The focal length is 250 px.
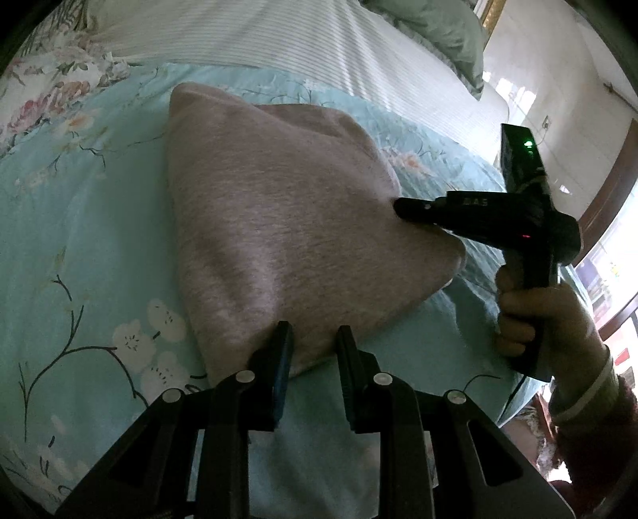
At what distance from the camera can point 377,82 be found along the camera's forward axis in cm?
48.4

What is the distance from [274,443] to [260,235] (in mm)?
101

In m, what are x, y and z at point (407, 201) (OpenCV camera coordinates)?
(0.077, -0.054, 0.187)

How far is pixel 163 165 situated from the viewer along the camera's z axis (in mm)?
179

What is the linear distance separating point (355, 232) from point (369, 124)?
394 mm

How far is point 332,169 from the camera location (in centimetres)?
17.7

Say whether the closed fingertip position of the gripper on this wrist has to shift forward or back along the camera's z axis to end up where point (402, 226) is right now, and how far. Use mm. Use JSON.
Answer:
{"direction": "forward", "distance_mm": 46}

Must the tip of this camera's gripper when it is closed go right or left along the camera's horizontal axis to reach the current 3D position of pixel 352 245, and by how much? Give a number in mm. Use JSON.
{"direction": "right", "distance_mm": 23}

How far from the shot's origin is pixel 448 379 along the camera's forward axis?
0.476 ft

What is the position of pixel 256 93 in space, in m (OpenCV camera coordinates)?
(-0.099, -0.304, 0.345)

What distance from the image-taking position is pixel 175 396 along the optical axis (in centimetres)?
6.4

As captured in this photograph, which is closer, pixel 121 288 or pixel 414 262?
pixel 121 288

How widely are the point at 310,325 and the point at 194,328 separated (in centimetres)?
5.4

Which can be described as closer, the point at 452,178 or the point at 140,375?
the point at 140,375

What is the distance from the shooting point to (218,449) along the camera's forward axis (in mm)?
45

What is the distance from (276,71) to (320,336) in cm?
55.8

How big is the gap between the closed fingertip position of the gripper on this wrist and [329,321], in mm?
17

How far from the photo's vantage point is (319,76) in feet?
1.483

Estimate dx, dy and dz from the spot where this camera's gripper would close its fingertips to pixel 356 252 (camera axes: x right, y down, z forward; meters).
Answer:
(0.026, -0.044, 0.015)

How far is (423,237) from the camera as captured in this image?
0.587 feet

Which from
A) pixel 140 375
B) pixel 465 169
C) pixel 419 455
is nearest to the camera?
pixel 419 455

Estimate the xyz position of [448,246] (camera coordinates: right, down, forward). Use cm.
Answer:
(11.1, -1.7, 18.1)

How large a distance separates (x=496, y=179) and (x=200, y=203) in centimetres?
78.9

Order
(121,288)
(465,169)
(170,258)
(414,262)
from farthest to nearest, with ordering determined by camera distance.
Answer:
(465,169) > (414,262) > (170,258) > (121,288)

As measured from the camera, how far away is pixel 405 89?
0.511 metres

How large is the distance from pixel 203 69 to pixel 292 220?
48.2cm

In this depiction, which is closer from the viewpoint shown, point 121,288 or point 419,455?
point 419,455
